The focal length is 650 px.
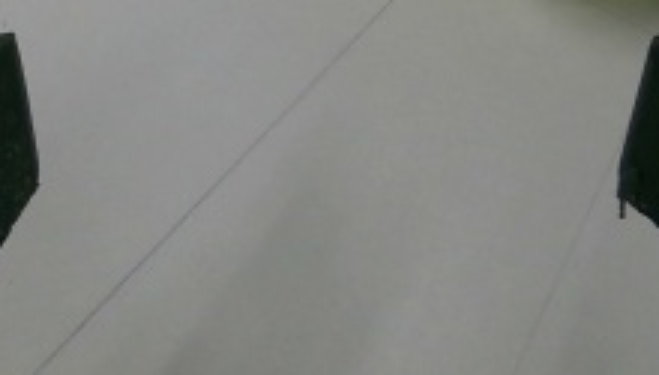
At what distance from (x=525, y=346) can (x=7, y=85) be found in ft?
0.465

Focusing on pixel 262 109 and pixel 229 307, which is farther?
pixel 262 109

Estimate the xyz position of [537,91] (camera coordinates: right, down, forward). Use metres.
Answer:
(0.071, -0.033, 0.225)

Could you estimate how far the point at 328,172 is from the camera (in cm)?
19.3

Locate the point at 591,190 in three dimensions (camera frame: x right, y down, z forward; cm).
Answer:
(8.0, 0.0, 20.6)

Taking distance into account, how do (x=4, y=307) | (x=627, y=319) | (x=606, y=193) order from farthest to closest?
(x=606, y=193), (x=627, y=319), (x=4, y=307)

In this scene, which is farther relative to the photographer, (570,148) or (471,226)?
(570,148)

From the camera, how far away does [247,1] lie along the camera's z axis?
0.226 meters

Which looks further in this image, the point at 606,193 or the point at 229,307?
the point at 606,193

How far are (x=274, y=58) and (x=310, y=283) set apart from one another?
0.262 feet

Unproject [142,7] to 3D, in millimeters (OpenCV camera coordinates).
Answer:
(-65, -62, 216)

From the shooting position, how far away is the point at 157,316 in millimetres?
161

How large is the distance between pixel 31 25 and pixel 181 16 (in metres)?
0.049

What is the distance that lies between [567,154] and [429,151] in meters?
0.046

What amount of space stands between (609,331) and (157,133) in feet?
0.446

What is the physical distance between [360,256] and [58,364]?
3.15 inches

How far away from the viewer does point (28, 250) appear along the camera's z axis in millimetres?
164

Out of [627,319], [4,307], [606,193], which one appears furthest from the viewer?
[606,193]

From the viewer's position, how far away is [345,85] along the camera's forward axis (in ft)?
0.697

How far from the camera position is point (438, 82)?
220 mm

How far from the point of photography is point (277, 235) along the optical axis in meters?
0.179

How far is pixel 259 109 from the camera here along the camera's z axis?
7.90 inches

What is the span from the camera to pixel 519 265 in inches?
7.37
